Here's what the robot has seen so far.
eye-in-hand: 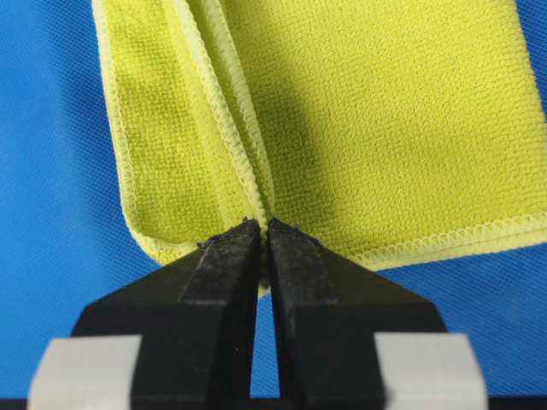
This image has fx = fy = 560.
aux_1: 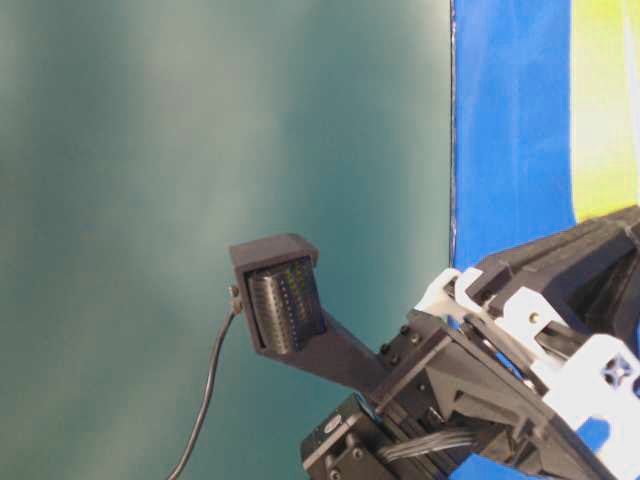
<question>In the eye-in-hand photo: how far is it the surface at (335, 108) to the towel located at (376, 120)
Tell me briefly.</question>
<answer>Best guess: 1.4 cm.</answer>
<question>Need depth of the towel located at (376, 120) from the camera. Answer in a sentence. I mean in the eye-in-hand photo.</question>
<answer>The camera is 18.1 cm from the towel located at (376, 120).</answer>
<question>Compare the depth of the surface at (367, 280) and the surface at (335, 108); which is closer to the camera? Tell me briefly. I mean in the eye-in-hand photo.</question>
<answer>The surface at (367, 280), it seems.</answer>
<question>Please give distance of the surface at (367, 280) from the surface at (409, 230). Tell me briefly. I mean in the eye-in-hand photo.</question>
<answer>Approximately 8.0 cm.</answer>
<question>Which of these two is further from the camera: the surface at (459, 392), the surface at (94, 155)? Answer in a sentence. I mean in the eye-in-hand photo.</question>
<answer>The surface at (94, 155) is farther.</answer>
